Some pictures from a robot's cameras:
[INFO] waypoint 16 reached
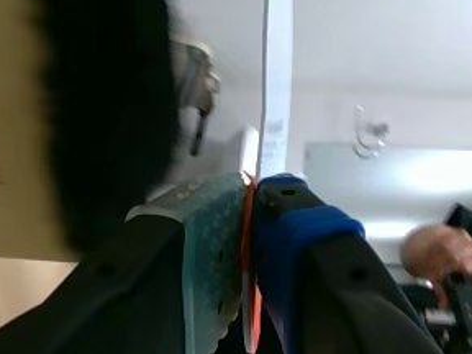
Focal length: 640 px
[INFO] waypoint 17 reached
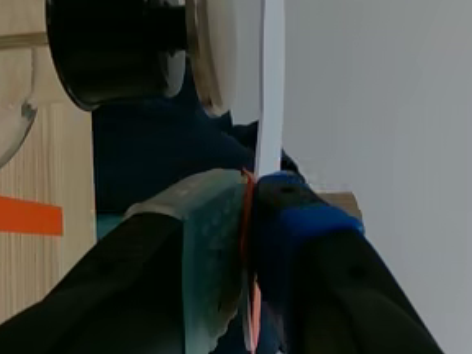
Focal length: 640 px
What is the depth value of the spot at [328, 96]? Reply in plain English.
About 104 cm from the camera.
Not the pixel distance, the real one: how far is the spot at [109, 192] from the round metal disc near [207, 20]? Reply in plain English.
The distance is about 42 cm.
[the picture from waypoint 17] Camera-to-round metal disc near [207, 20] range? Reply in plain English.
Looks like 15 cm.
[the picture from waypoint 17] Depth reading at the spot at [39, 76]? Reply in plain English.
I'd estimate 18 cm.
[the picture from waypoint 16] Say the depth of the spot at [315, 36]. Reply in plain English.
213 cm or so.
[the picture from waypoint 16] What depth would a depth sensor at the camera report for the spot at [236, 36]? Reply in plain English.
That's 218 cm.
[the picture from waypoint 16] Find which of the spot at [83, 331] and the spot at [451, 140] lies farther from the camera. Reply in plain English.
The spot at [451, 140] is farther.
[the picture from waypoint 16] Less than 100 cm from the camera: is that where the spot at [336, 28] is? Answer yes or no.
no
